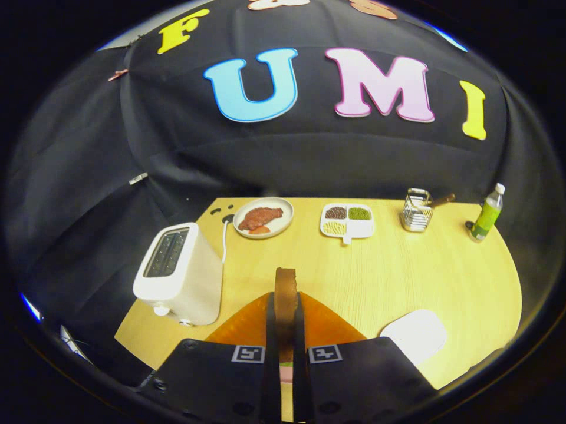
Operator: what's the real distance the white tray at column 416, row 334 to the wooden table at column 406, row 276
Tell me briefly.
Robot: I'd say 164 mm.
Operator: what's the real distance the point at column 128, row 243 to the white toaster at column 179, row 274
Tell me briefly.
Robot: I'd say 704 mm.
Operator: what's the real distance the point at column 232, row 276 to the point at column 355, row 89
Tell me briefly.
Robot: I'd say 704 mm.
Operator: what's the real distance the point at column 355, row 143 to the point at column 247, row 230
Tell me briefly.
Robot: I'd say 475 mm.
